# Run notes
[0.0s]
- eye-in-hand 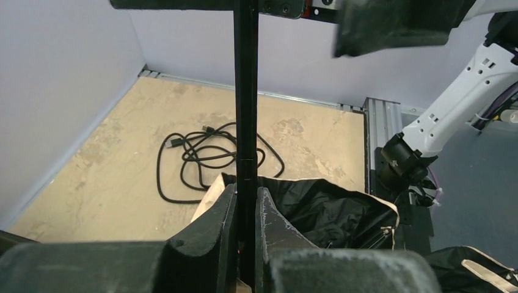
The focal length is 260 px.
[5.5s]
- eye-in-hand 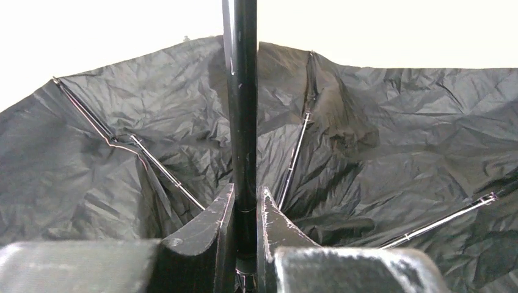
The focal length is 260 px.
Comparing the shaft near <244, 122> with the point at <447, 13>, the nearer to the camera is the shaft near <244, 122>.
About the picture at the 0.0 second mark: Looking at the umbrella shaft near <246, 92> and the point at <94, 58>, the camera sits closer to the umbrella shaft near <246, 92>.
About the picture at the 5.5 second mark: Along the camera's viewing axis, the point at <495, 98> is 316 mm out.
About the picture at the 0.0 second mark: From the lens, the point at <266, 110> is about 759 mm away.
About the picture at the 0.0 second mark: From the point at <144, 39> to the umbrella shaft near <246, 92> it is 874 mm.
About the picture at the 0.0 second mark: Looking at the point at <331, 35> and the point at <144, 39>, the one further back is the point at <144, 39>.
